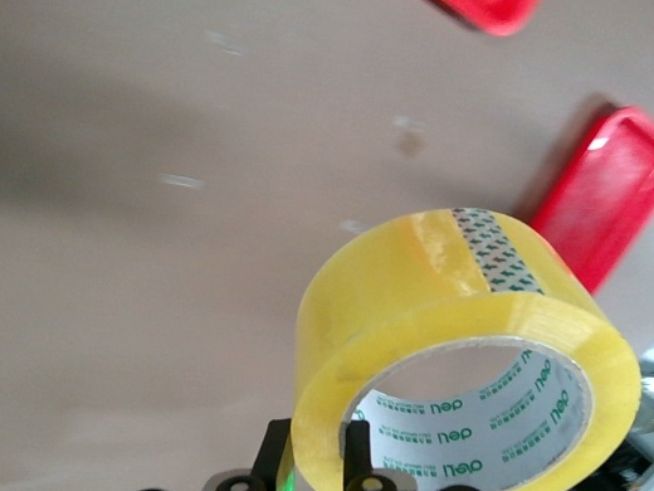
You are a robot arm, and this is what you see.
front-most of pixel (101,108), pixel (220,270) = pixel (101,108)
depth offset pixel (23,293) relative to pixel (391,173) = -106 millimeters
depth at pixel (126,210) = 453 millimeters
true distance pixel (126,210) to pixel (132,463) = 366 millimeters
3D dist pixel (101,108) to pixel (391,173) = 301 millimeters
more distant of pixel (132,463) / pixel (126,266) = pixel (132,463)
